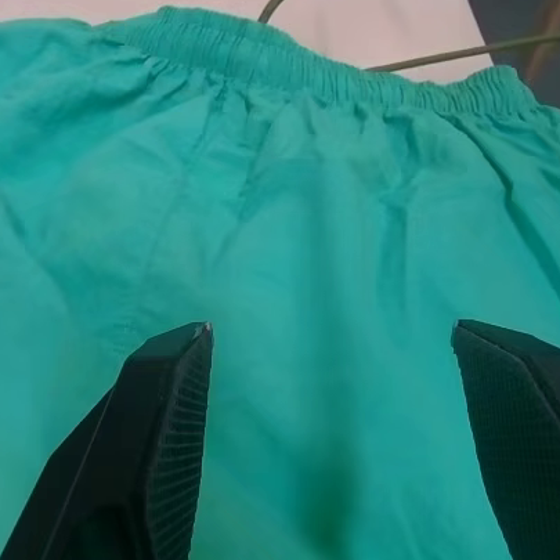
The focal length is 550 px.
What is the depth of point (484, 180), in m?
0.238
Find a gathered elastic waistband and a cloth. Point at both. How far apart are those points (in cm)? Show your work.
Gathered elastic waistband: at (245, 50), depth: about 26.4 cm
Cloth: at (73, 191), depth: about 20.5 cm
Offset across the image: about 9.9 cm
Depth offset = 26.4 - 20.5 = 5.9 cm
Total distance = sqrt(offset across the image^2 + depth offset^2) = sqrt(9.9^2 + 5.9^2) = 11.5 cm
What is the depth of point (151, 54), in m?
0.264
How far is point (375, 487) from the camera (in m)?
0.148
